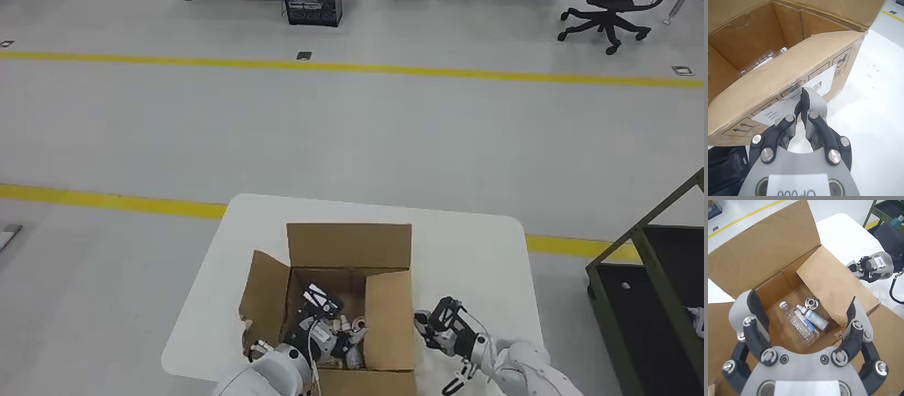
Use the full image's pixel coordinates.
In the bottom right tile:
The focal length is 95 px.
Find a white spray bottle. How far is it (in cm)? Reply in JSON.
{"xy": [813, 320], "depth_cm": 32.8}
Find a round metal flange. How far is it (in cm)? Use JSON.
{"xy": [812, 303], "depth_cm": 36.7}
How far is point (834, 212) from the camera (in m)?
1.514
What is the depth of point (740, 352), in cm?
7.3
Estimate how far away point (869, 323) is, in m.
0.088
